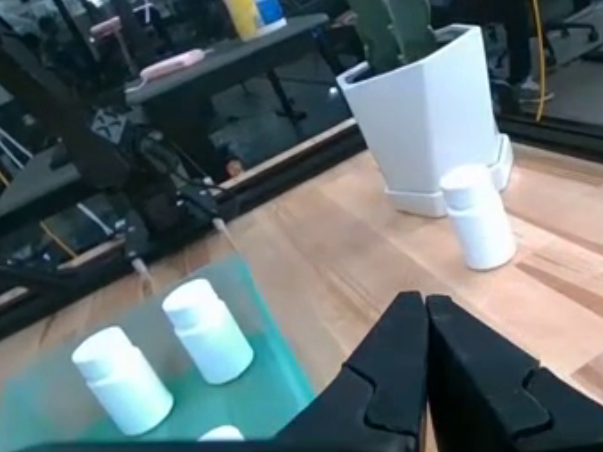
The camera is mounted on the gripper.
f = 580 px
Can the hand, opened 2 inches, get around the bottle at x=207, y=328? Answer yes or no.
yes
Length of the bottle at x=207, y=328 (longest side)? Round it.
I'd guess 3 inches.
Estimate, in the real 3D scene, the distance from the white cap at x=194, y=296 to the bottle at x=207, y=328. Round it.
1 inch
